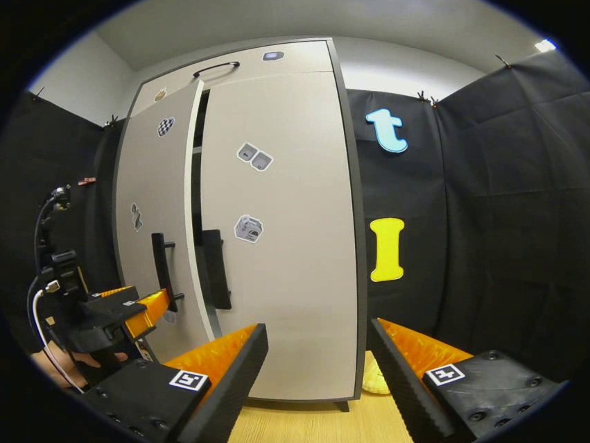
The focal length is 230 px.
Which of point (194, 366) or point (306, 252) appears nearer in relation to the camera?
point (194, 366)

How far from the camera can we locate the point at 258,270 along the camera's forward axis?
32.3 centimetres

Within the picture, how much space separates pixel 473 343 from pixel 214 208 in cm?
117.8

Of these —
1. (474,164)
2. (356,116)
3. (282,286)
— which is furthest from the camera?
(356,116)

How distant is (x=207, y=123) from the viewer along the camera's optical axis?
1.090 feet

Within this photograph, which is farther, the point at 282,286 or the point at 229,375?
the point at 282,286

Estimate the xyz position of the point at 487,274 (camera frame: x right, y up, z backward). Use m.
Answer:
(0.804, -0.252, -0.650)

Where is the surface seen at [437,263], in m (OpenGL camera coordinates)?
(0.698, -0.233, -0.915)

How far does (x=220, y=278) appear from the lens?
0.313 m

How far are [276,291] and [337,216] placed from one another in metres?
0.159

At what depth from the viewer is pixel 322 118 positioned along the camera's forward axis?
0.333 m

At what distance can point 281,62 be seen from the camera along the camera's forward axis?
363mm

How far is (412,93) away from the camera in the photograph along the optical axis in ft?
3.412

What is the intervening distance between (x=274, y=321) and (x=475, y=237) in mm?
929

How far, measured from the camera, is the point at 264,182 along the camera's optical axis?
0.324 m

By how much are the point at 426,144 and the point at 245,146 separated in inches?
40.46

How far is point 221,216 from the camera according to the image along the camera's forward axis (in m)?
0.322

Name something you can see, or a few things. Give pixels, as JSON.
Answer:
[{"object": "light wooden table", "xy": [317, 435]}]
